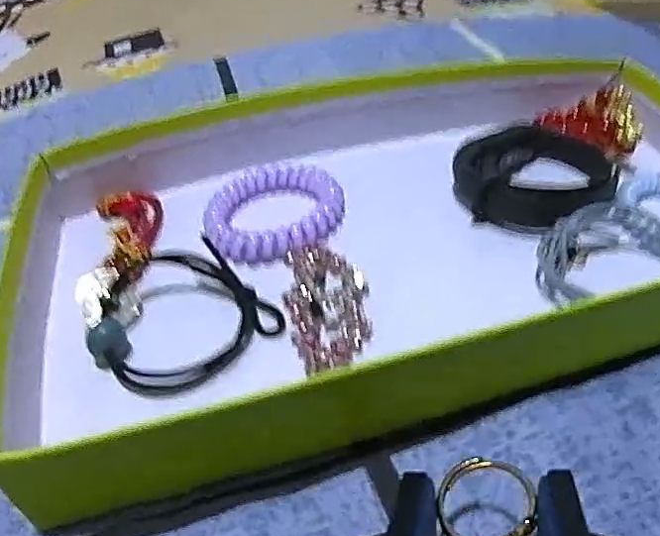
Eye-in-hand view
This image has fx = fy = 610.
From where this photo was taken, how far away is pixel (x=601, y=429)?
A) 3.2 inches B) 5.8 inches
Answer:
B) 5.8 inches
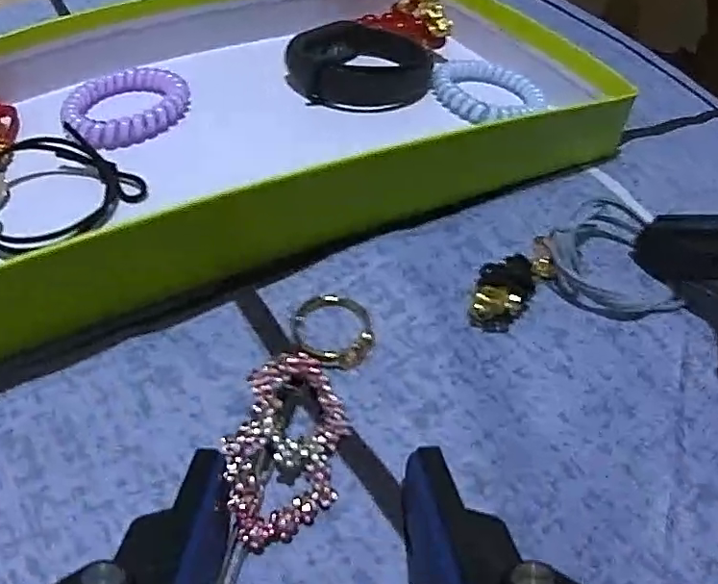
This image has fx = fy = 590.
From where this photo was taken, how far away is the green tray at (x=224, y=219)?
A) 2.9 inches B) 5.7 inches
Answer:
B) 5.7 inches
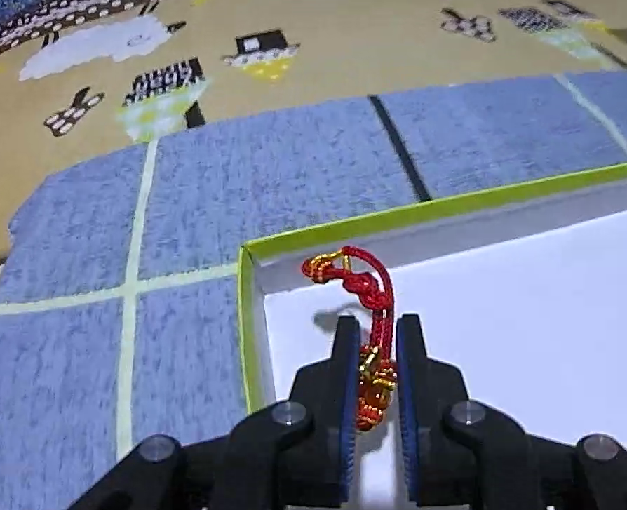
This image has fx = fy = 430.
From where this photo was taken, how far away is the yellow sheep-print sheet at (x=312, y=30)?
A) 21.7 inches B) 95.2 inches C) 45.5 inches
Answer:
A) 21.7 inches
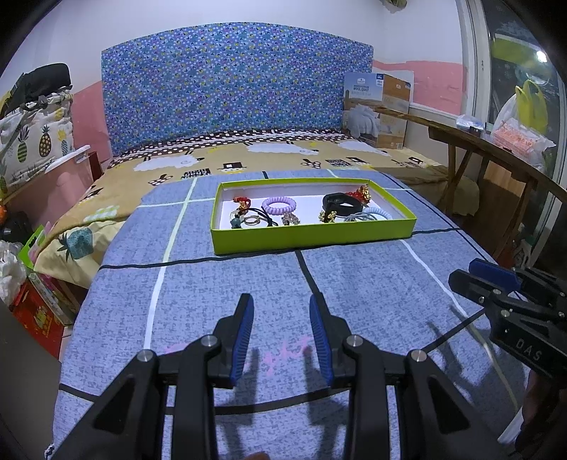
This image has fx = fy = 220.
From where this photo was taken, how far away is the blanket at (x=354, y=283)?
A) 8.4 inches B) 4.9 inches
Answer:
A) 8.4 inches
